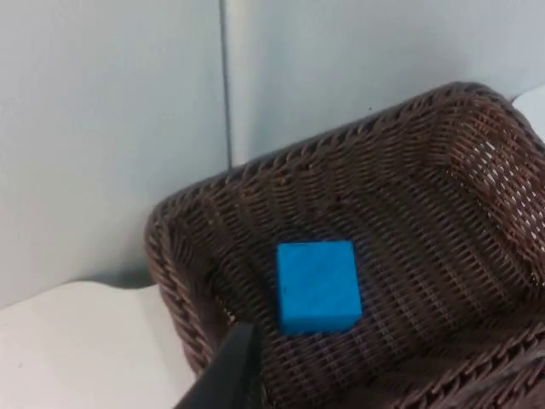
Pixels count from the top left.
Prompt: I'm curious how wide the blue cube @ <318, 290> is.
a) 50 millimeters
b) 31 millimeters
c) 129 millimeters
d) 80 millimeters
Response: a

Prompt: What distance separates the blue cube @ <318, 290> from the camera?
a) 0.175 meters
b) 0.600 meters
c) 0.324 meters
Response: c

